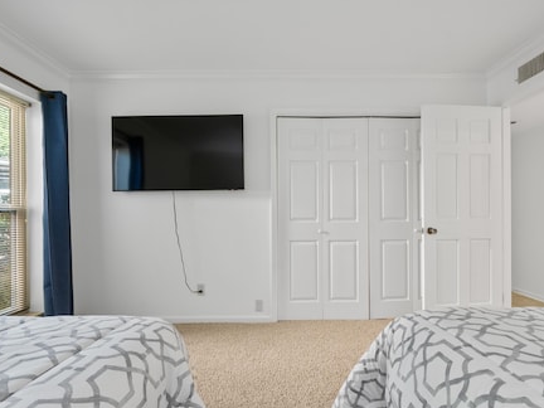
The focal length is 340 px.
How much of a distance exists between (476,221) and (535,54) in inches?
55.6

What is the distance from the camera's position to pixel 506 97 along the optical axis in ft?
9.87

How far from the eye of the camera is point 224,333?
2.99 metres

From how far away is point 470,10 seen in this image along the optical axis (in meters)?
2.29

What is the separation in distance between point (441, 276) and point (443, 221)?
19.6 inches

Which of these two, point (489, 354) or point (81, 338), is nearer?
point (489, 354)

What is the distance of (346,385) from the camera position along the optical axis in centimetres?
131

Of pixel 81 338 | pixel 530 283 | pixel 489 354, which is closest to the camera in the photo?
pixel 489 354

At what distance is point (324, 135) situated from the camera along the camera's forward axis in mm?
3362

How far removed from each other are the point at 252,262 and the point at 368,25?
7.27ft

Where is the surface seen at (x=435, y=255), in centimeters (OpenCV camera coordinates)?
(146, 46, 297)

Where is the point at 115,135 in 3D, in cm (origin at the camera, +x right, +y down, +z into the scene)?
(-146, -64, 334)

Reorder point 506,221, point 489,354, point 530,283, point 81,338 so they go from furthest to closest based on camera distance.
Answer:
point 530,283 > point 506,221 > point 81,338 > point 489,354

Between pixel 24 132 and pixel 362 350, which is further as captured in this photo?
pixel 24 132

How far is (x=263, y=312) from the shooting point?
10.8 ft

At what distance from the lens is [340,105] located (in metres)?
3.32

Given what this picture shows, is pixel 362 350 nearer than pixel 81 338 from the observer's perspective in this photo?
No

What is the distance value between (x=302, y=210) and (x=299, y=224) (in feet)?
0.46

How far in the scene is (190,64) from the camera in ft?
10.5

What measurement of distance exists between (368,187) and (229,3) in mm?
1968

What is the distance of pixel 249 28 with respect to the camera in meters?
2.56

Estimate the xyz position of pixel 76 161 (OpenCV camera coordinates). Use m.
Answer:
(-1.87, -0.40, 3.43)

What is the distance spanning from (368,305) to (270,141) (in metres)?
1.86
